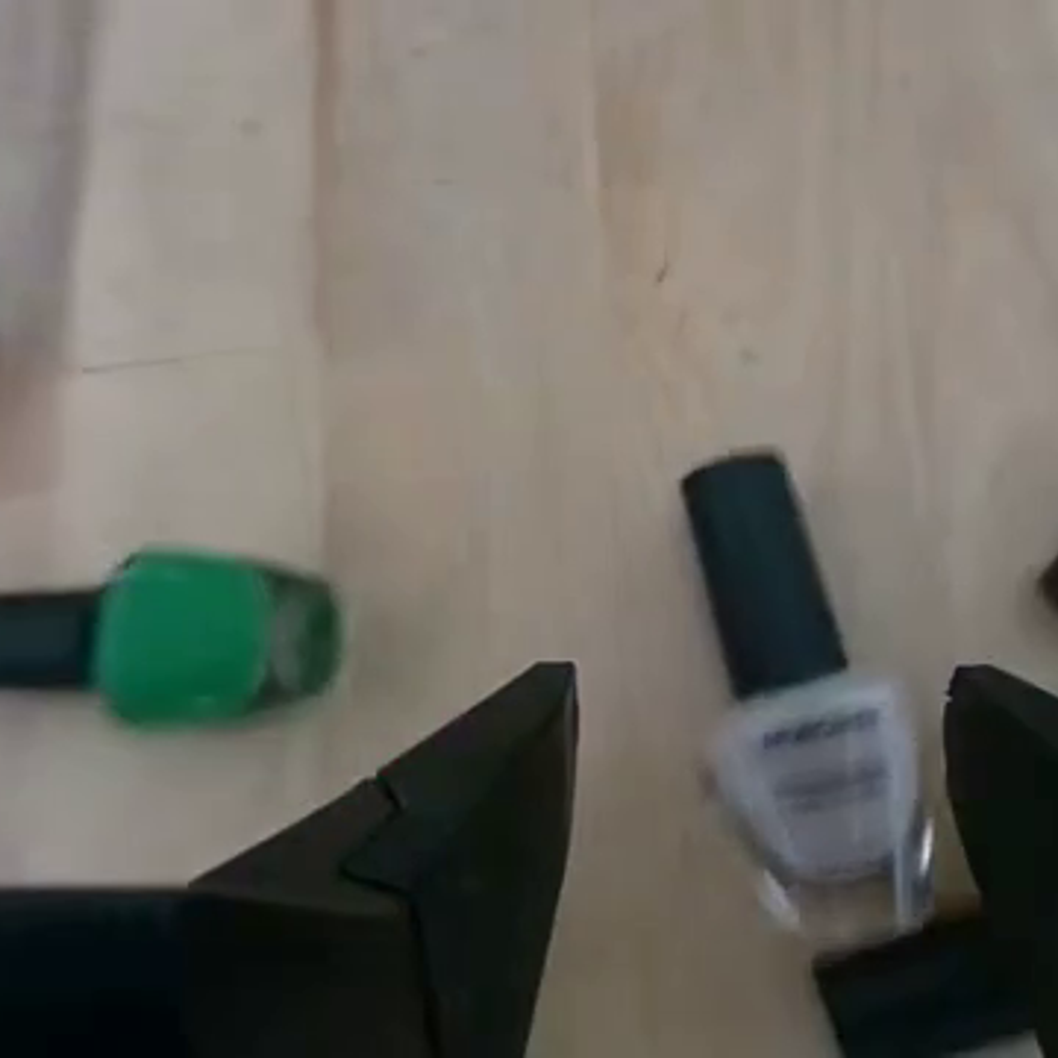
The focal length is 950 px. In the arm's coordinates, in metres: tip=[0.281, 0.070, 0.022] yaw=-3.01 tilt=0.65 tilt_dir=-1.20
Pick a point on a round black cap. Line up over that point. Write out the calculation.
Round black cap: pixel (780, 633)
Spot straight below the gripper: (760, 700)
Offset right in the picture ≈ 0.002 m
Offset up in the picture ≈ 0.008 m
Picture right, in the arm's axes = (cos(yaw), sin(yaw)) = (cos(-3.01), sin(-3.01)) = (-0.991, -0.131)
Picture up, in the arm's axes = (-sin(yaw), cos(yaw)) = (0.131, -0.991)
Move = offset right · picture right + offset up · picture up = 0.002 · (-0.991, -0.131) + 0.008 · (0.131, -0.991) = (-0.001, -0.008) m
Goal = tip + move = (0.281, 0.070) + (-0.001, -0.008) = (0.280, 0.062) m
Distance to move = √((-0.001)² + (-0.008)²) = 0.008 m
Lined up before the move (within 0.02 m)? 0.008 < 0.02, so yes
